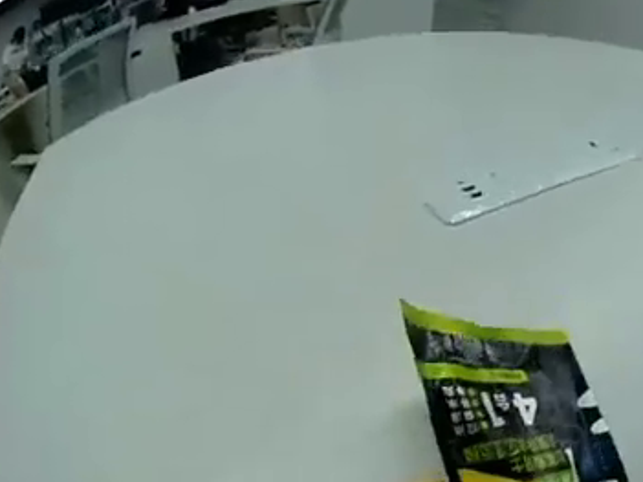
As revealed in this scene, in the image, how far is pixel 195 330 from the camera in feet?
0.766

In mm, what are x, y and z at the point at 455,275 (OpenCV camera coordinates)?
(85, 22, 236)

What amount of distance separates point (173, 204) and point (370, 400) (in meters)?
0.260

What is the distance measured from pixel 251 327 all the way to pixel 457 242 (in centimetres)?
14.9

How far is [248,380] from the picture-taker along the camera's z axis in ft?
0.663

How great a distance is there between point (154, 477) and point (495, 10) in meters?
3.349

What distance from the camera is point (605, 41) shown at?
5.844 ft

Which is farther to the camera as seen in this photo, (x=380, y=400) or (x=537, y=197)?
(x=537, y=197)

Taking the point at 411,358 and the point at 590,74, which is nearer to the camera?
the point at 411,358

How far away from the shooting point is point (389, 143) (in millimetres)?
376

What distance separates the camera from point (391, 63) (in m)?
0.603

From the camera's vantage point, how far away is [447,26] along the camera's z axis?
301.7 centimetres

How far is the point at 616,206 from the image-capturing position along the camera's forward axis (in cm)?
27.5

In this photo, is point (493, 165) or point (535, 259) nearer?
point (535, 259)

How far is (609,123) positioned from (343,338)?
0.478m

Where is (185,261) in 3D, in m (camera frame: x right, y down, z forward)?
(-0.104, 0.012, 0.284)

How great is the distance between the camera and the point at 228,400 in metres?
0.195
